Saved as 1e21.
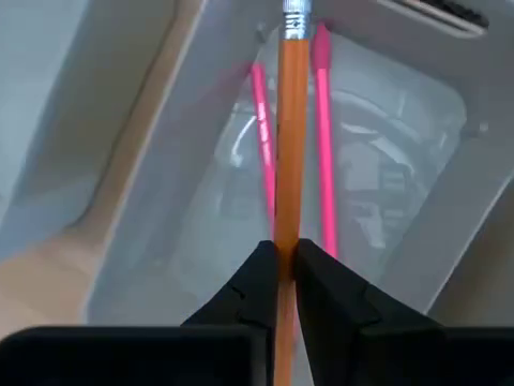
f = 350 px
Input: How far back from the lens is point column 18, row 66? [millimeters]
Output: Around 220 mm
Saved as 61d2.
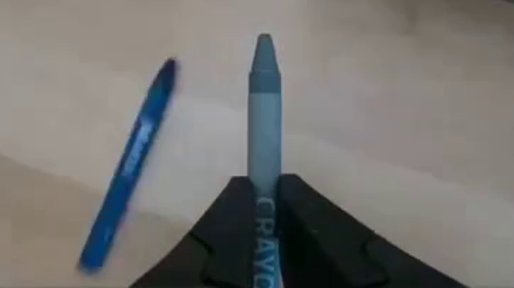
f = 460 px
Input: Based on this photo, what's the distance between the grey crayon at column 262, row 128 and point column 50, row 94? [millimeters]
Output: Around 122 mm
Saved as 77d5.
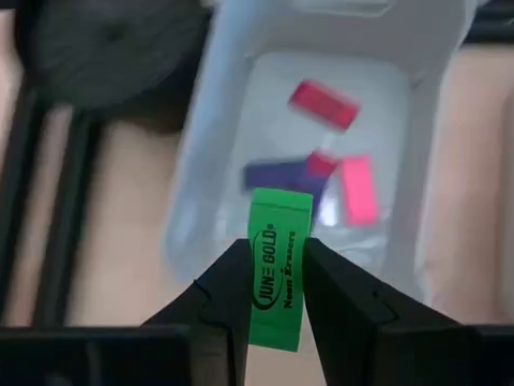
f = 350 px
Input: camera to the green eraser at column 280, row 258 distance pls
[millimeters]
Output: Around 109 mm
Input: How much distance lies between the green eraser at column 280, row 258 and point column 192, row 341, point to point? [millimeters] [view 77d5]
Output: Around 75 mm
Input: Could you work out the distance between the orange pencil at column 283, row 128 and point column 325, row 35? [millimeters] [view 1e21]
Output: Around 129 mm
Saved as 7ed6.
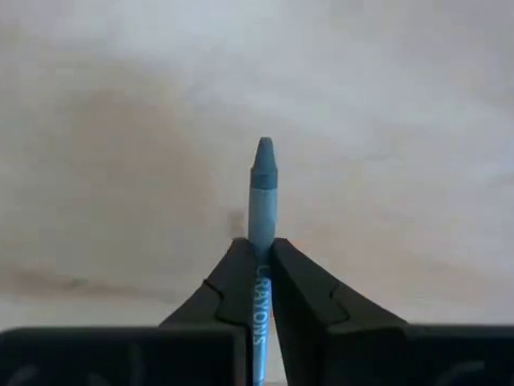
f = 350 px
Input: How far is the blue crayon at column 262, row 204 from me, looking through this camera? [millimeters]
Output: Around 97 mm
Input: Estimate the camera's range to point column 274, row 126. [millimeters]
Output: Around 156 mm
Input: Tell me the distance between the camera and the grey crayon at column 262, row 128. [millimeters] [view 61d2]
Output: Around 106 mm
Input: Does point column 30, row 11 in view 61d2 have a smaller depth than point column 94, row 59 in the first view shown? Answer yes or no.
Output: No
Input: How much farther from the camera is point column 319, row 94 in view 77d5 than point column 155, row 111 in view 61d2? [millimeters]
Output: 84 mm
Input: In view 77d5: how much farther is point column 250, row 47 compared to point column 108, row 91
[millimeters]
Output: Around 63 mm
